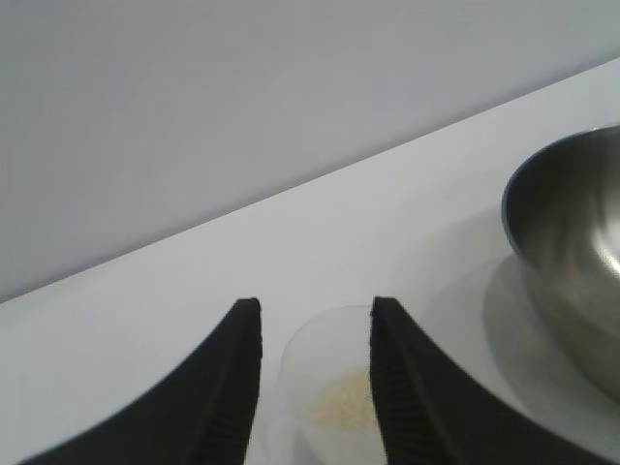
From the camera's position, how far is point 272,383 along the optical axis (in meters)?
0.315

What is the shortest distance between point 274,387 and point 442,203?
0.222 m

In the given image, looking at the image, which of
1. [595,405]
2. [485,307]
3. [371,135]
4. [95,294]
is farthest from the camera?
[371,135]

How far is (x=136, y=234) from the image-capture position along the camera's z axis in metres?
0.468

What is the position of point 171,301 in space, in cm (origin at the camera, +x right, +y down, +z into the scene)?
(-11.4, 6.5, 39.5)

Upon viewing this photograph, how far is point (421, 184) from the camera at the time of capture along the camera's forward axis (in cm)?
47.3

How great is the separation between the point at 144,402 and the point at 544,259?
0.317 meters

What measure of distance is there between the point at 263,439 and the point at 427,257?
182 millimetres

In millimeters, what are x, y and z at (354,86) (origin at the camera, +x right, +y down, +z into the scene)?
(37, -129, 487)

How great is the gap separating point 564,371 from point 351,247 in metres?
0.180

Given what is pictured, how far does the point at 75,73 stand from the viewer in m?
0.374

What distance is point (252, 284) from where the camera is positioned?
15.61 inches

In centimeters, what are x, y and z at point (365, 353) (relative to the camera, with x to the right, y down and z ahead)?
(3.2, 8.5, 32.1)

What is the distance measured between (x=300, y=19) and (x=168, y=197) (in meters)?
0.197

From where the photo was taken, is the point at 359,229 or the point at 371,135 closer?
the point at 359,229

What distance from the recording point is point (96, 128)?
0.401 m

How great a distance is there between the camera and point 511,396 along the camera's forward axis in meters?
0.279

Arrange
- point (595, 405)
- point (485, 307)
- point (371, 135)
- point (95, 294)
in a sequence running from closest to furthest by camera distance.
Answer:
point (595, 405), point (485, 307), point (95, 294), point (371, 135)

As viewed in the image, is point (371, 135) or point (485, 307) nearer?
point (485, 307)

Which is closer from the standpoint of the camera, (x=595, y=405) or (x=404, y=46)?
(x=595, y=405)

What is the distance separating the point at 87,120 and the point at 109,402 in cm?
21.3

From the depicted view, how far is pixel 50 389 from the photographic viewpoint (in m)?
0.342

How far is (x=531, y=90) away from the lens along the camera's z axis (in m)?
0.596
